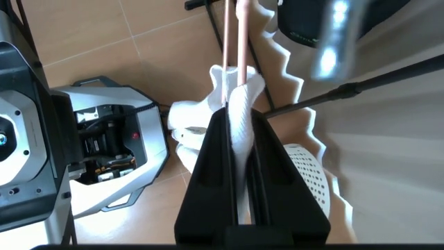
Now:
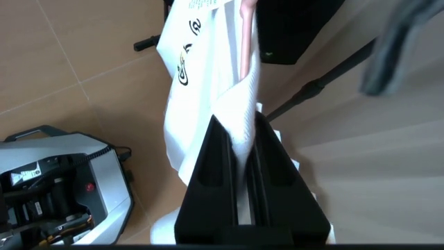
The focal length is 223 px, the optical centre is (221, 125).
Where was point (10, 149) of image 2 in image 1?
[76, 93]
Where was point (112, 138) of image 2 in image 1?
[157, 94]
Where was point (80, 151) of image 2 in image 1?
[130, 103]
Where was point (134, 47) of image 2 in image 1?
[185, 6]
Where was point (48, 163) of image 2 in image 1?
[104, 109]
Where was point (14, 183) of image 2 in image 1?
[79, 121]
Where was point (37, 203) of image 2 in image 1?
[95, 141]
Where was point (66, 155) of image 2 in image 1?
[118, 105]
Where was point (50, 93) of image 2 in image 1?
[108, 44]
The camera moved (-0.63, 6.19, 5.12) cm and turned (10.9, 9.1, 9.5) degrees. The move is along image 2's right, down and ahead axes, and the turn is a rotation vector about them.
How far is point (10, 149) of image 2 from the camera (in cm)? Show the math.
Same point in image 1: (76, 93)
Lens distortion: too large to triangulate
Depth ≈ 78.0 cm
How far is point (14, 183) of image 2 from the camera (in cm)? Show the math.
Same point in image 1: (79, 121)
Lens distortion: too large to triangulate
Depth ≈ 77.9 cm
